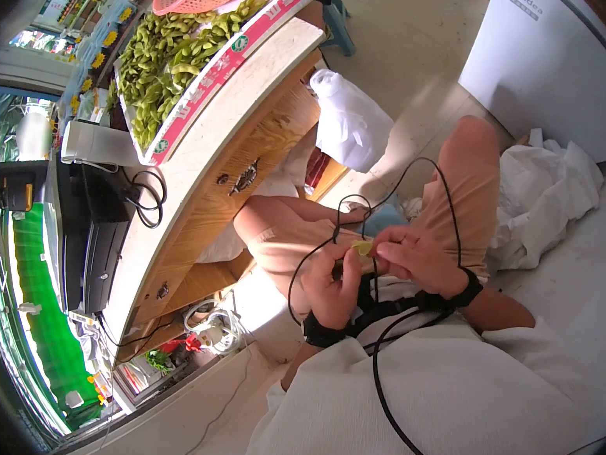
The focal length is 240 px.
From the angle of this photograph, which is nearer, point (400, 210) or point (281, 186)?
point (400, 210)

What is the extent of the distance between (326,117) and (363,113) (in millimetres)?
92

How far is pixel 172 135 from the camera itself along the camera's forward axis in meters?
0.32

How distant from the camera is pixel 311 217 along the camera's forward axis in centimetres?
60.8

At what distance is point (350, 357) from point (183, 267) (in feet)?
1.64

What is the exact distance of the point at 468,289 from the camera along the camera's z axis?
25.6 centimetres

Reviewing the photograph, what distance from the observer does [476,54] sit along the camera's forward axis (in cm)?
52.7

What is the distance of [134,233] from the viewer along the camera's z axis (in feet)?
1.38

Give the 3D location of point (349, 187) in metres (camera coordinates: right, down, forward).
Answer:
(0.212, -0.179, 1.064)

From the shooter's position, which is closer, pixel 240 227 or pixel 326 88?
pixel 326 88

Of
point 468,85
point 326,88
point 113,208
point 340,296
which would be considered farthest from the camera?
point 468,85

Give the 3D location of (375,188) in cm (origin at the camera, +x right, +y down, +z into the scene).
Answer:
(32.0, -16.9, 101.7)

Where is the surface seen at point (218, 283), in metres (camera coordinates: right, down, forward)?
(-0.415, 0.275, 1.099)

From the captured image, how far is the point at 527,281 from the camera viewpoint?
0.44m

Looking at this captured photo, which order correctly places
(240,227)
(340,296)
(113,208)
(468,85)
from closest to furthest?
(340,296)
(113,208)
(240,227)
(468,85)

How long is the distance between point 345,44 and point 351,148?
2.624 ft

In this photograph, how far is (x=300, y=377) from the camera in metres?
0.27

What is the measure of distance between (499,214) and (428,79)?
0.80m

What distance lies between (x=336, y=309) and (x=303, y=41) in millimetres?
368

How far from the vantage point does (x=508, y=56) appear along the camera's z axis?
15.47 inches

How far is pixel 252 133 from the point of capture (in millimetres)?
368

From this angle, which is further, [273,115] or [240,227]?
[240,227]

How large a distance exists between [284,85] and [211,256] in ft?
2.86
